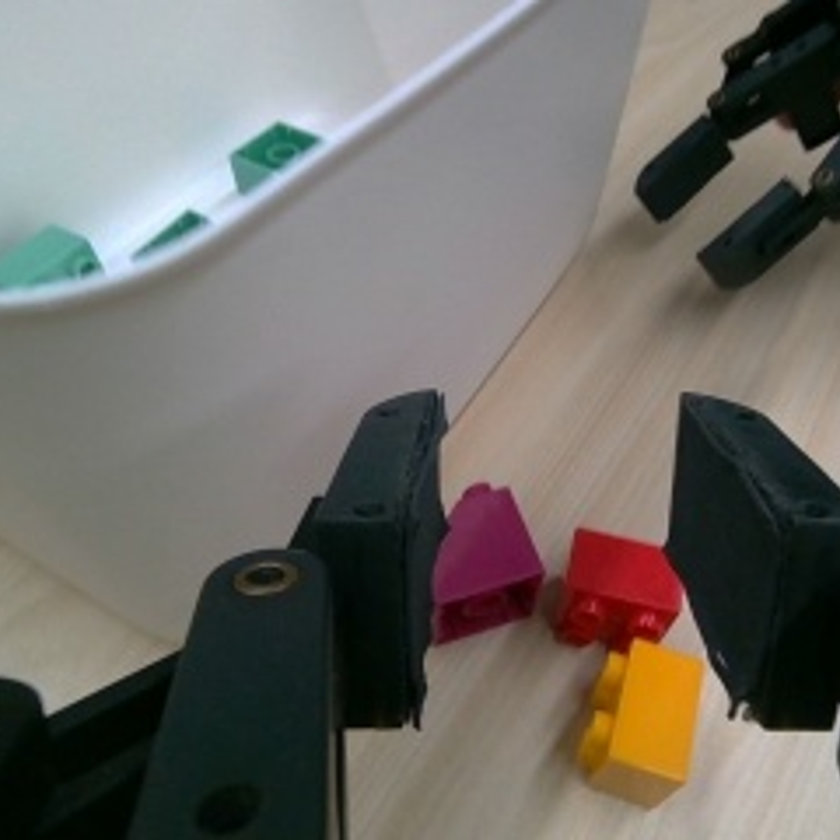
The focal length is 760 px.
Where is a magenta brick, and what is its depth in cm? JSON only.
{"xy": [488, 565], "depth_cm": 20.6}
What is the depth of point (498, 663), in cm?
22.2
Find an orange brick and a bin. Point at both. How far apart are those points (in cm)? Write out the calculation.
Orange brick: at (649, 726), depth ≈ 18.4 cm
Bin: at (229, 351), depth ≈ 12.3 cm
Gap across the image ≈ 11.7 cm
Depth gap = 18.4 − 12.3 = 6.1 cm
Straight-line distance = √(gap across the image² + depth gap²) = √(11.7² + 6.1²) = 13.2 cm
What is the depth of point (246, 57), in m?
0.325
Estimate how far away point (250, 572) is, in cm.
7.1
